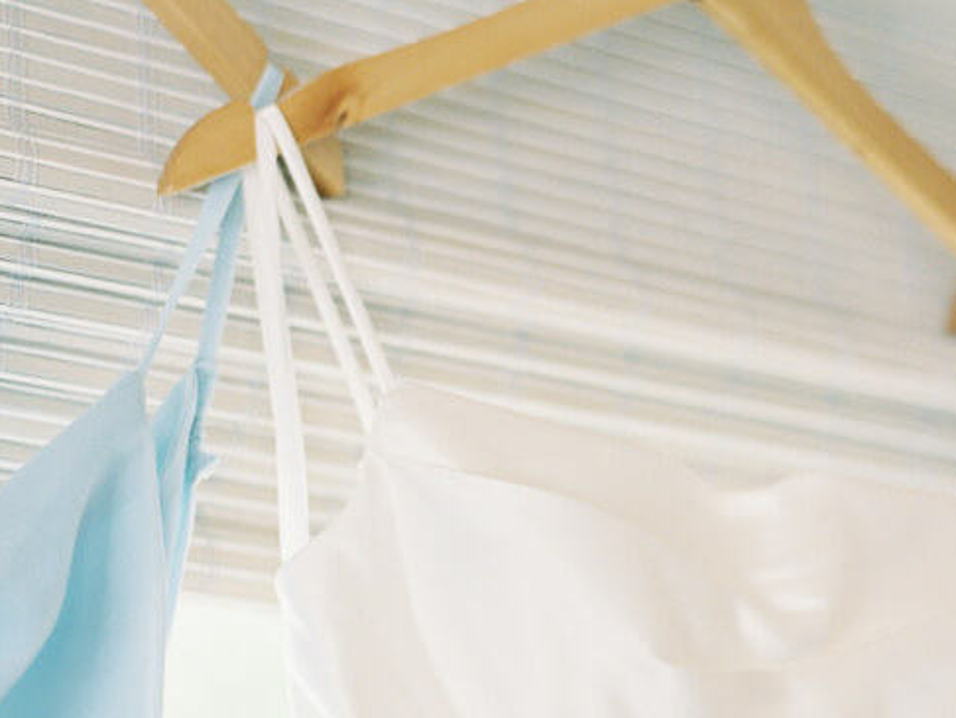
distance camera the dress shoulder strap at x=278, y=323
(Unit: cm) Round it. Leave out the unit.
130
